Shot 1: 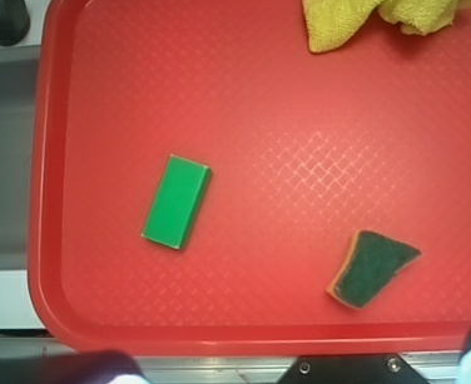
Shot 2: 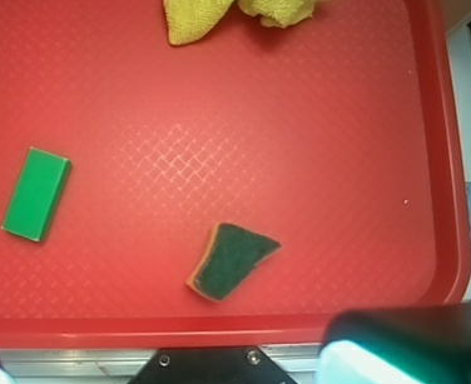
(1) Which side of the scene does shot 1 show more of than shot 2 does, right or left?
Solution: left
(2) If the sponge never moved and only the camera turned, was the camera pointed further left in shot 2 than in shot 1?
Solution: no
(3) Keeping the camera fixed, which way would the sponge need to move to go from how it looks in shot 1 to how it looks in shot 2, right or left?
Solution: left
